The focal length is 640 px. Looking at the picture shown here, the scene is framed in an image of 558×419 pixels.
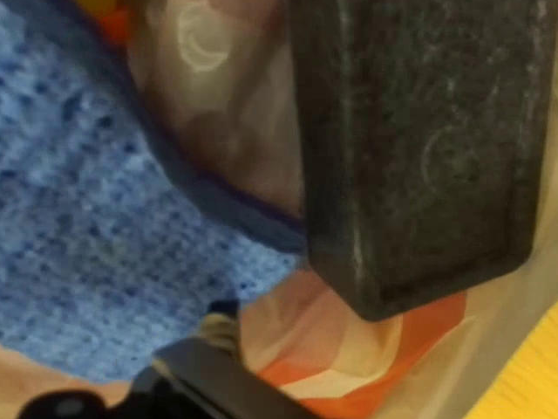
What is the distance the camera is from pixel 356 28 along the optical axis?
0.117 metres

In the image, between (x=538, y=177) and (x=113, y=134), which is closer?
(x=113, y=134)

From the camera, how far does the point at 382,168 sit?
5.21 inches

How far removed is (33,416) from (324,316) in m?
0.121

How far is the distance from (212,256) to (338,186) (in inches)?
1.35

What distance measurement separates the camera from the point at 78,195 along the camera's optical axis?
12.8cm

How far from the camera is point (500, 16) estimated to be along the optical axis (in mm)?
125

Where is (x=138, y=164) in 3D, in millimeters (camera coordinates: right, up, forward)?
(-28, 9, 127)

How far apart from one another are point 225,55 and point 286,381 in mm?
117

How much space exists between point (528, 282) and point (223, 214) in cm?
10.6

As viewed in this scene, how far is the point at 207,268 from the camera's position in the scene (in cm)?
14.9

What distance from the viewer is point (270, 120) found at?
160 millimetres

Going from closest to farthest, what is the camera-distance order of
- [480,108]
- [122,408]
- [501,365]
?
[122,408], [480,108], [501,365]

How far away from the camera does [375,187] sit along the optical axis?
134 mm

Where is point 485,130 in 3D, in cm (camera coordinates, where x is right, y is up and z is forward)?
(4.4, 1.7, 13.7)

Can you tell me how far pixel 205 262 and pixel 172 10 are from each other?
0.058 meters

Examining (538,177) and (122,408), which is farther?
(538,177)

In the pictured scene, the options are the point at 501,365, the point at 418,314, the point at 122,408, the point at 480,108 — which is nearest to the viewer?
the point at 122,408

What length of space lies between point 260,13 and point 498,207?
7.0cm

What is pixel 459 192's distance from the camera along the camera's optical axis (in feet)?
0.466

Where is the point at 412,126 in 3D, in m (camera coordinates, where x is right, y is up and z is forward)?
(0.027, 0.017, 0.130)

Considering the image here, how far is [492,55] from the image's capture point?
0.423 feet

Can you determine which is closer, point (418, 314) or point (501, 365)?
point (418, 314)
